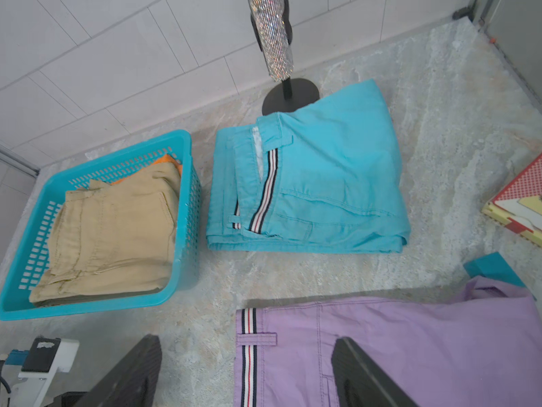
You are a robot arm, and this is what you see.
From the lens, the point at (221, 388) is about 11.7 inches away.
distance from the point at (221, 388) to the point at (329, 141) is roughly 14.3 inches
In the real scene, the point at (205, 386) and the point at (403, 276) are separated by 11.7 inches, point to point.
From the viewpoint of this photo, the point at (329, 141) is 14.3 inches away.
